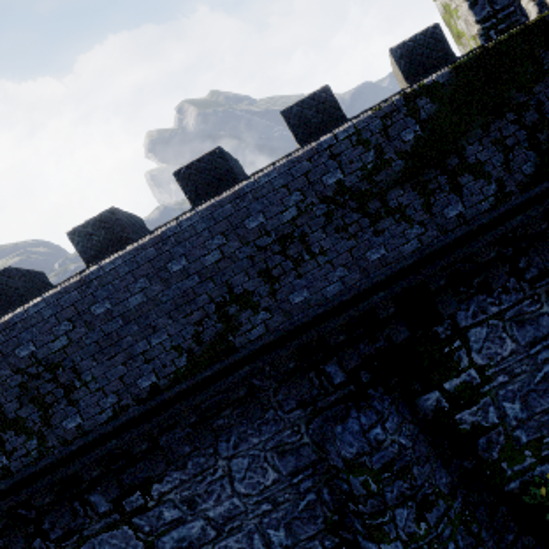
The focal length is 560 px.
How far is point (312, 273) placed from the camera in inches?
382

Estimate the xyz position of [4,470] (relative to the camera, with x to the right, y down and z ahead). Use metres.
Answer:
(-4.58, 3.25, 11.18)

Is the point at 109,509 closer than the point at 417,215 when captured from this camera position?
No

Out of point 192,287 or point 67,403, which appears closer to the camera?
point 192,287

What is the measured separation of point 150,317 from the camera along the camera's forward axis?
10.2m

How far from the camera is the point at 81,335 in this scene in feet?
34.1

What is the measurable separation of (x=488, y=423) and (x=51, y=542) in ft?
27.6

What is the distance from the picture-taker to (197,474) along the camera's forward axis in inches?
450

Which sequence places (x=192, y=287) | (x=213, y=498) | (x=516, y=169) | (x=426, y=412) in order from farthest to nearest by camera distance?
(x=213, y=498), (x=426, y=412), (x=192, y=287), (x=516, y=169)

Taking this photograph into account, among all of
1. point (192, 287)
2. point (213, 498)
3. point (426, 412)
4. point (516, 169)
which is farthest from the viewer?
point (213, 498)

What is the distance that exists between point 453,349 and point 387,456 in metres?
2.15

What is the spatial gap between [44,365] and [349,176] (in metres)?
6.12

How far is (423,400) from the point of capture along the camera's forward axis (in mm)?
10630

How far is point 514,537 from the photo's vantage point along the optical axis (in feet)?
35.7

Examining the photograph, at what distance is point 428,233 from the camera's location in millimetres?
9307

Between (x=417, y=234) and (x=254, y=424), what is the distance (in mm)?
4664

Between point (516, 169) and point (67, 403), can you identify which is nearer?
point (516, 169)

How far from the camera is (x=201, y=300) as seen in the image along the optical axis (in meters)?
10.0

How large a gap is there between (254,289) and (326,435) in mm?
3104

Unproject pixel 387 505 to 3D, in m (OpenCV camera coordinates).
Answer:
(1.97, 3.77, 10.03)

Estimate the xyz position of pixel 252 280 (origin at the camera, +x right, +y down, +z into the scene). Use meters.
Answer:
(-0.32, 0.04, 9.83)

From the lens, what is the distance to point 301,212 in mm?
9435

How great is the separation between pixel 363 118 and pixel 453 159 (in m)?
1.65
